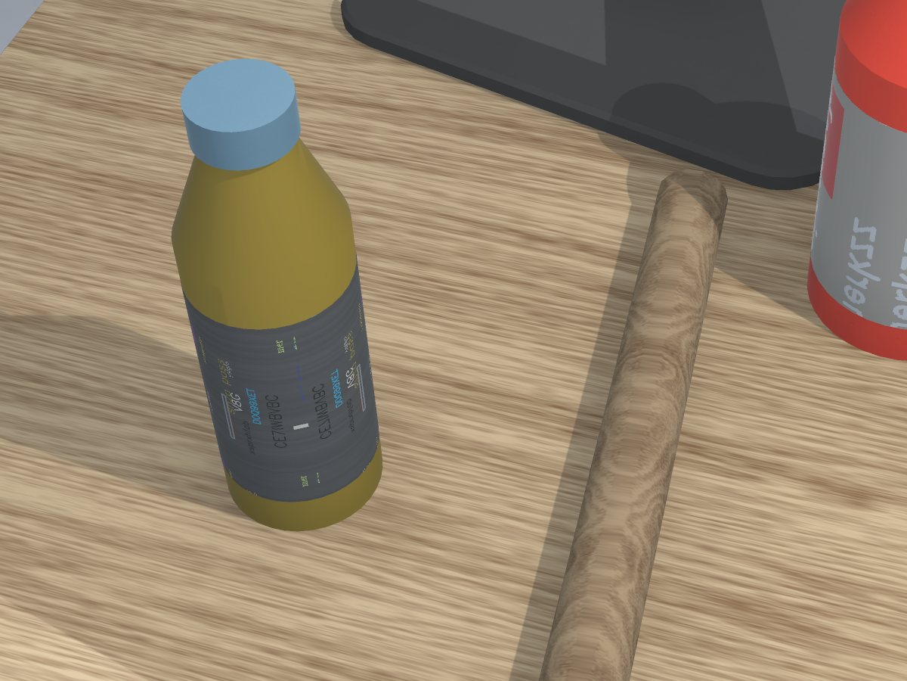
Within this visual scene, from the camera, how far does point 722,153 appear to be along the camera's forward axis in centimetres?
66.4

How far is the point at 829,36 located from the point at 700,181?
11.6 cm

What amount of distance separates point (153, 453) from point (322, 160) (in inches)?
5.91

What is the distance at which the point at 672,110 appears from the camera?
0.681 metres

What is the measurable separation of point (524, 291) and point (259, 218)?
172 millimetres

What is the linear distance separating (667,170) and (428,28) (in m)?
0.120

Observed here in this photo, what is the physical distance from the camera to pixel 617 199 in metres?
0.664

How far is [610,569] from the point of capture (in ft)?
1.708

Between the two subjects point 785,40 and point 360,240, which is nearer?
point 360,240

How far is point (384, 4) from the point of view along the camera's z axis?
737mm

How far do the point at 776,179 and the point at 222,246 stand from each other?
0.820 feet

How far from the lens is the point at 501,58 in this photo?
2.324 feet

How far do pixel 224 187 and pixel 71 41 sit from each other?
0.298 metres

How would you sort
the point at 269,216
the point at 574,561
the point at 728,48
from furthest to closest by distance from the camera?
the point at 728,48, the point at 574,561, the point at 269,216

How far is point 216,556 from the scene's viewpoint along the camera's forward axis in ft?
1.847

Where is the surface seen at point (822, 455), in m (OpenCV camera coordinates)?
(0.118, 0.037, 0.577)

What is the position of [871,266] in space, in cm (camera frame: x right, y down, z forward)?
(13.4, -2.4, 58.0)

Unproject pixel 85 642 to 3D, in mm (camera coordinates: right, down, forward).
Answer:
(-110, 91, 544)

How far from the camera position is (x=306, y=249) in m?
0.489

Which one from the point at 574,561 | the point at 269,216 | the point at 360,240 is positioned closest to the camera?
the point at 269,216

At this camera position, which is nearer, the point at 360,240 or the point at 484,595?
the point at 484,595

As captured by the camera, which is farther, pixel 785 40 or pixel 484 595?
pixel 785 40

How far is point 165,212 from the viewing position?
0.673 metres
